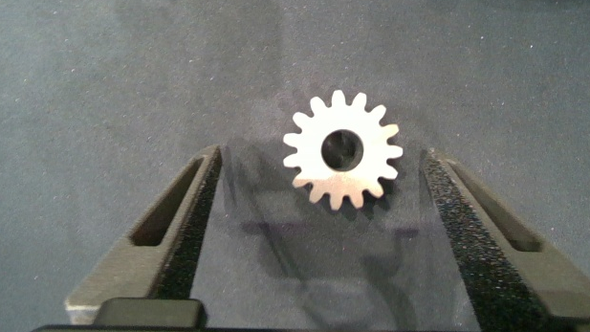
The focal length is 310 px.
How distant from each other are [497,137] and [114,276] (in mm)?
151

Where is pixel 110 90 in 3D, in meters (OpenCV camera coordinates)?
(-0.083, -0.034, 0.138)

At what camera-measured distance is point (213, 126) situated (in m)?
0.138

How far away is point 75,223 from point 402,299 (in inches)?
6.08

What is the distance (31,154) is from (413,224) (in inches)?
6.95

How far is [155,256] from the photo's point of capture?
0.239 feet

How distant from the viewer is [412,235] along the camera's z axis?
140 millimetres

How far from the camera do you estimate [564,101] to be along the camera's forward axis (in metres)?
0.135

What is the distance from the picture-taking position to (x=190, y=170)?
4.19 inches

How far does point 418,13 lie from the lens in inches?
5.26

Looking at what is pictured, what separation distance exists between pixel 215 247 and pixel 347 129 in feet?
0.263

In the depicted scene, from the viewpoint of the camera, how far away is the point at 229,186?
14.0 cm

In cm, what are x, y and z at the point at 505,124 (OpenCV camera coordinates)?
(9.3, -1.8, 13.6)

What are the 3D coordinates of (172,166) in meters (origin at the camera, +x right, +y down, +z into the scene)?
(-0.055, 0.000, 0.140)

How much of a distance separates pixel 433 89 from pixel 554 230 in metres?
0.084

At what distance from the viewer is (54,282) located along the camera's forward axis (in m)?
0.144

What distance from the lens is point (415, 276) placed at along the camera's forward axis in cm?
14.1

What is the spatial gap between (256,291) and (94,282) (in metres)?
0.087
